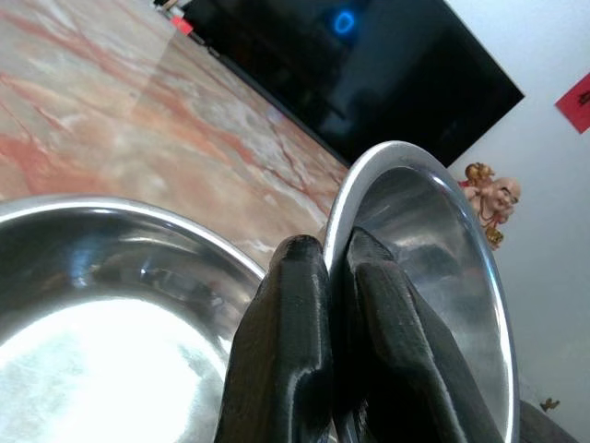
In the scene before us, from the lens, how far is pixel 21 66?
279 millimetres

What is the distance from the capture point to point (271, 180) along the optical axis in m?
0.465

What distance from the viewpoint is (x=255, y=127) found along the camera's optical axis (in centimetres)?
58.3

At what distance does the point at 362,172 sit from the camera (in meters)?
0.103

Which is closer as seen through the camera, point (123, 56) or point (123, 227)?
point (123, 227)

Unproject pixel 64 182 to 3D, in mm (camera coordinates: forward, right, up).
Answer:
(225, -144, 27)

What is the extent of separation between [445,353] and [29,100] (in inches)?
12.25

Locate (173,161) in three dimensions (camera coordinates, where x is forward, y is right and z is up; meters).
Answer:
(0.329, -0.113, 0.057)

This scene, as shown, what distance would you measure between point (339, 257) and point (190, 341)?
0.387ft

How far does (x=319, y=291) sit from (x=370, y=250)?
2.3cm

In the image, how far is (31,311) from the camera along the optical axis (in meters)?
0.145

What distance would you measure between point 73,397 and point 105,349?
2.1 centimetres

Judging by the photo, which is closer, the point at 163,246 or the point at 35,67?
the point at 163,246

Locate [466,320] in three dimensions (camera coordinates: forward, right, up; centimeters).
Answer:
(16.9, 7.5, -4.3)

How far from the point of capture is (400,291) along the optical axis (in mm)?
68

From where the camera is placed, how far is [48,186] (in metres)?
0.214

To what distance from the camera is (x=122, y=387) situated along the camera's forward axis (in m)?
0.151

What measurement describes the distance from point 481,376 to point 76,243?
0.588ft

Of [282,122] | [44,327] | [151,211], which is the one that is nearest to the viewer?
[44,327]

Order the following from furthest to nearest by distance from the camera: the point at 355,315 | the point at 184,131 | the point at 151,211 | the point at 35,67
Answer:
the point at 184,131 → the point at 35,67 → the point at 151,211 → the point at 355,315

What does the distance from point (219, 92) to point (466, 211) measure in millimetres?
512

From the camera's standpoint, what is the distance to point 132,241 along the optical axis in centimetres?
16.9
